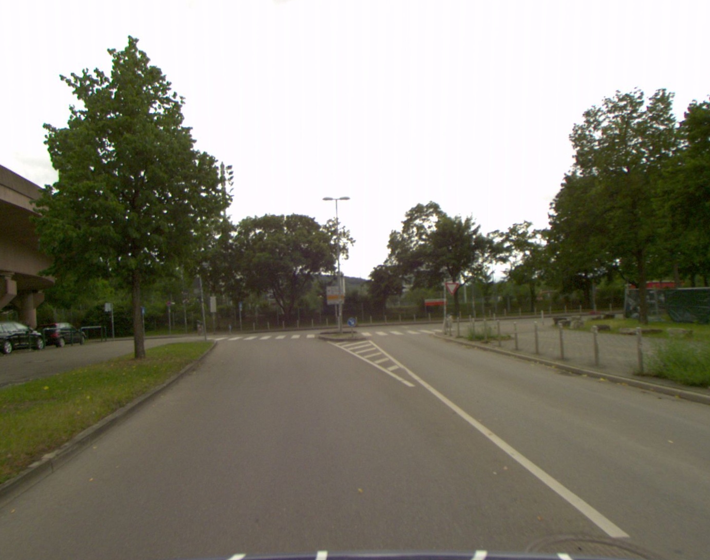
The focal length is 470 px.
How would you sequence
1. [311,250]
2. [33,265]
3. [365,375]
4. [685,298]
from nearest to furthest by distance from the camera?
1. [365,375]
2. [685,298]
3. [33,265]
4. [311,250]

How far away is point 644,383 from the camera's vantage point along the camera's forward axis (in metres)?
9.06

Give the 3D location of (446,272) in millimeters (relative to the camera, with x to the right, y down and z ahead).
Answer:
(10081, -696, 54079)

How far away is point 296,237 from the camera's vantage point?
49486 mm

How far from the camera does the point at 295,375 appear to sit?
12.3m

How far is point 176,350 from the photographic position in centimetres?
1839

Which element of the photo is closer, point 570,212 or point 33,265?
point 570,212

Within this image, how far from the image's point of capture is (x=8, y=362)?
15667 millimetres

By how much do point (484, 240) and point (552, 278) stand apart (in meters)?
8.13

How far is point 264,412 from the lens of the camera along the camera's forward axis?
785 centimetres

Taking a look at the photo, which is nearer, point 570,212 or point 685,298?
point 570,212

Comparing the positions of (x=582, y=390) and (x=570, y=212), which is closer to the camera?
(x=582, y=390)

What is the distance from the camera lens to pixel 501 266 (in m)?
64.7

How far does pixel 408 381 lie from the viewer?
10.8m

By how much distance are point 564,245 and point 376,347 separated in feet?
37.5

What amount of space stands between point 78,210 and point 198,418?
24.4 ft

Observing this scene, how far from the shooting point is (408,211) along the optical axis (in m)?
59.5

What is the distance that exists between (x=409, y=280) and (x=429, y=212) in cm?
978

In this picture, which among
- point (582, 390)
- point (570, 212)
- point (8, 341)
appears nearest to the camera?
point (582, 390)

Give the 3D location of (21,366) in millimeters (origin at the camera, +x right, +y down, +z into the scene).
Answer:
(-10804, 2797, 14268)

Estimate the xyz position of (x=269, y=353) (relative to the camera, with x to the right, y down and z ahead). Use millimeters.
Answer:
(-3577, 3028, 18810)

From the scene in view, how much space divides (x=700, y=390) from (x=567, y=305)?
55.5 metres

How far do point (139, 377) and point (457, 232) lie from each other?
44318mm
